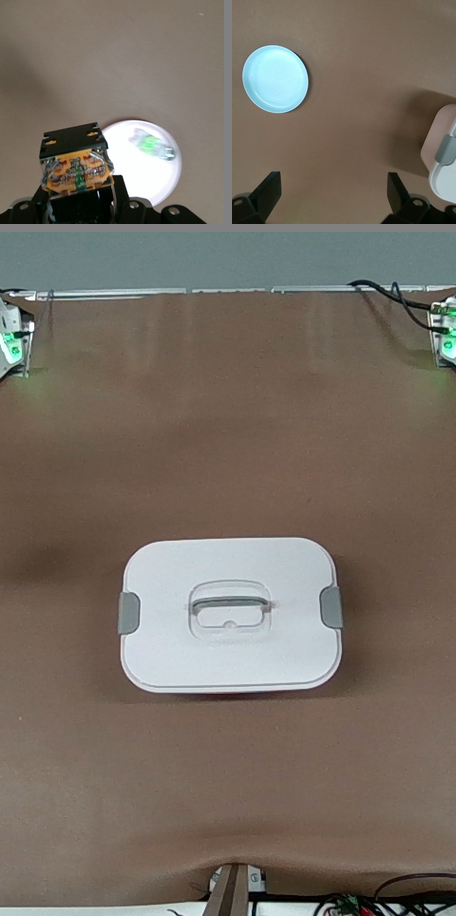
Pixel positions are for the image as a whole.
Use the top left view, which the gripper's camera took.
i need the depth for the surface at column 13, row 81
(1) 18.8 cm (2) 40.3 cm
(2)

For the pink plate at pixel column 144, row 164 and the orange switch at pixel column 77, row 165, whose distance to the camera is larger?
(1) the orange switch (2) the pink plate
(2)

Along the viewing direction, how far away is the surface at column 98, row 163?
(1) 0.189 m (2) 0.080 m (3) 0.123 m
(3)

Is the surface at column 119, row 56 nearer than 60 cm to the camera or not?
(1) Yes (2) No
(1)

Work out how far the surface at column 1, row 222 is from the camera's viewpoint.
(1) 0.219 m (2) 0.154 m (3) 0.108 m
(3)

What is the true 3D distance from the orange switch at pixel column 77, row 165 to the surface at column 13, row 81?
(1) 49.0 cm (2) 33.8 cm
(2)

